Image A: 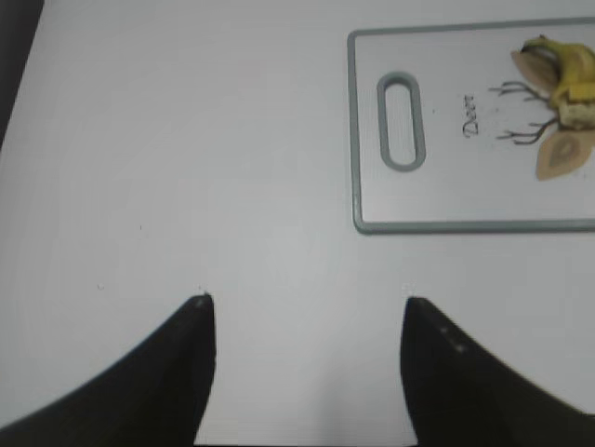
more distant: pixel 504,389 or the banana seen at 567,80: the banana seen at 567,80
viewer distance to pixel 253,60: 493 mm
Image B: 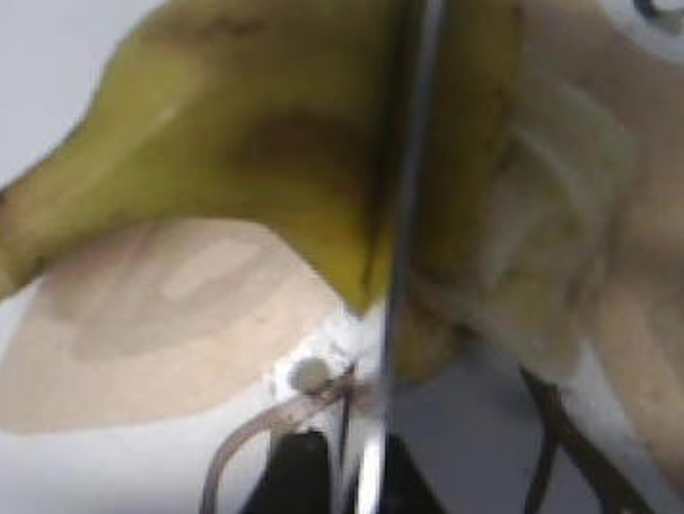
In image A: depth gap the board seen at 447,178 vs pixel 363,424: 64 mm
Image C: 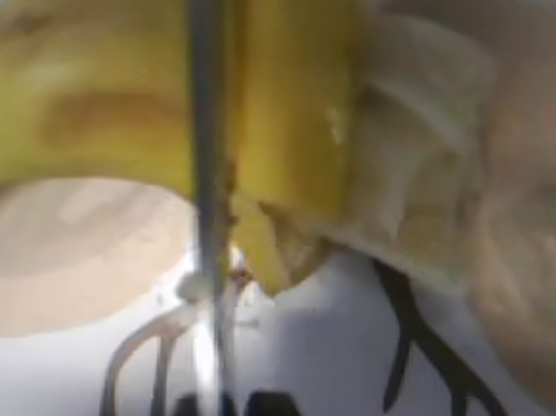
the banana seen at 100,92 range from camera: 115 mm
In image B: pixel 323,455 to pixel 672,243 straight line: 51 mm
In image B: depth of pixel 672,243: 119 mm
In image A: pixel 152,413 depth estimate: 68 mm
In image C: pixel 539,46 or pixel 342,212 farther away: pixel 539,46
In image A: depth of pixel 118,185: 454 mm
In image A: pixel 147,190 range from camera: 449 mm
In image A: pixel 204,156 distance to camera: 456 mm
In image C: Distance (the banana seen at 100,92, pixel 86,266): 41 mm
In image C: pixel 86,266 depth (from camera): 147 mm
